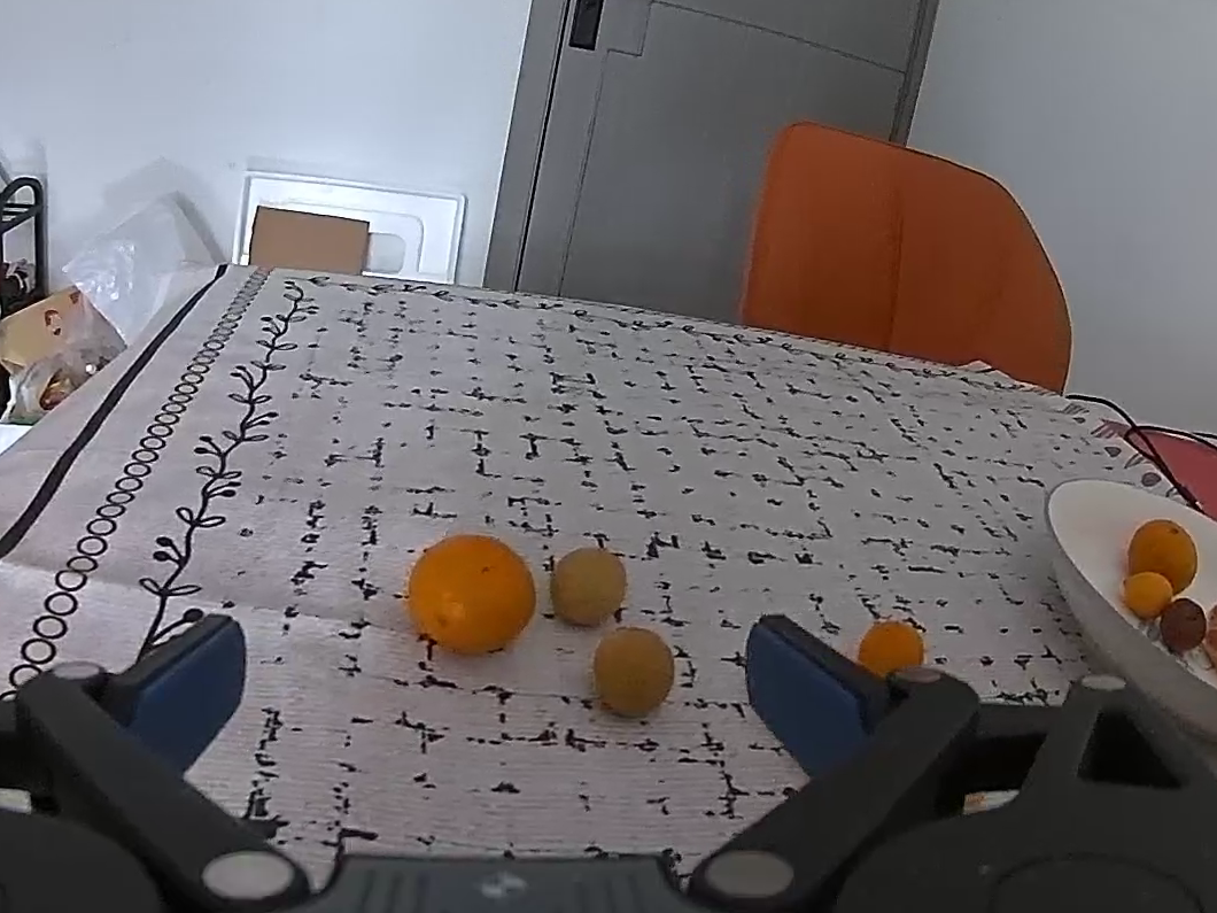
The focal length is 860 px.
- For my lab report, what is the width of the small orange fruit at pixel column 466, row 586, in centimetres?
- Just about 4.0 cm.
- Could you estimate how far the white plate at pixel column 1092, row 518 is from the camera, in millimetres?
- Looks like 368 mm.
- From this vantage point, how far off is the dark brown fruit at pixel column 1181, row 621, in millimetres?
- Roughly 300 mm from the viewpoint.
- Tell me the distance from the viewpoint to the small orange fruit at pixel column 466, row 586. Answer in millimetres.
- Approximately 253 mm.
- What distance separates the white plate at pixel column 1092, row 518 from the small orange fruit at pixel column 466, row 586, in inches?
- About 13.4 in.
